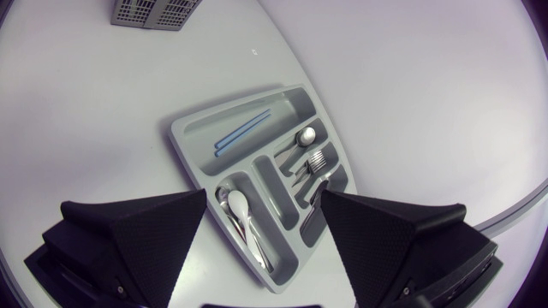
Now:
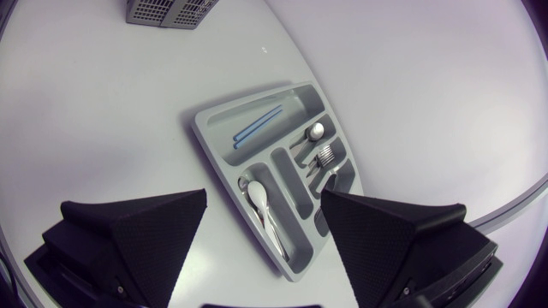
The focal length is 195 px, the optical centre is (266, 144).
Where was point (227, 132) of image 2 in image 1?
[207, 139]
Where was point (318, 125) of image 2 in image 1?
[308, 129]
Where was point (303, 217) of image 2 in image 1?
[287, 228]
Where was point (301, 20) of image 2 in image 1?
[296, 21]
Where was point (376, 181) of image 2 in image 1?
[371, 186]
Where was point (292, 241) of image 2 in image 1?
[276, 252]
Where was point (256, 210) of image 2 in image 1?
[237, 221]
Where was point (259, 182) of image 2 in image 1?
[241, 192]
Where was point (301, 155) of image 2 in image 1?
[289, 161]
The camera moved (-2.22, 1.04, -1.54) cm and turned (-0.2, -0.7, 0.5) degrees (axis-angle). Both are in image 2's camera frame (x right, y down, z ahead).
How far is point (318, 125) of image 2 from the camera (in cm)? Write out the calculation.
Match in image 1: (308, 129)
Lens distortion: small
With the camera's turn undone = (308, 129) rotated by (0.2, 0.7, -0.5) degrees = (310, 128)
Parallax in x = 310 − 318 = -8 px, too small to triangulate
Depth ≈ 47.7 cm
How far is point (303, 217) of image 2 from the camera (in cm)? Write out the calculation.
Match in image 1: (287, 228)
Lens distortion: too large to triangulate
Depth ≈ 30.0 cm
